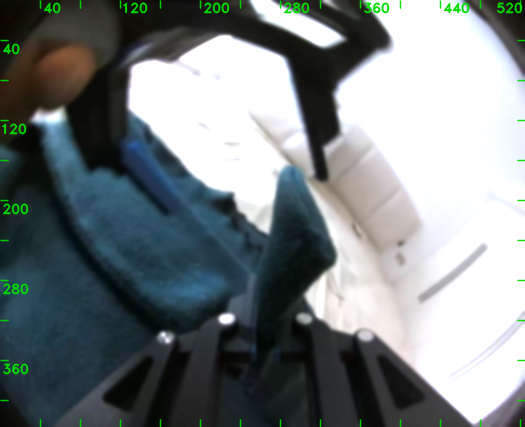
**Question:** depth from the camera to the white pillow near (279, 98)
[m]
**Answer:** 0.97m

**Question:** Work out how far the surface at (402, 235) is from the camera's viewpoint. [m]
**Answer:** 2.09m

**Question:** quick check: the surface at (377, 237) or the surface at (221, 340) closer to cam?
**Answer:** The surface at (221, 340)

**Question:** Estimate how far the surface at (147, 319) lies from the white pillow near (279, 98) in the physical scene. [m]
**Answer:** 1.18m

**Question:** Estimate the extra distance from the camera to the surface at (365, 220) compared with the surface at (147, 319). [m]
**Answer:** 1.92m

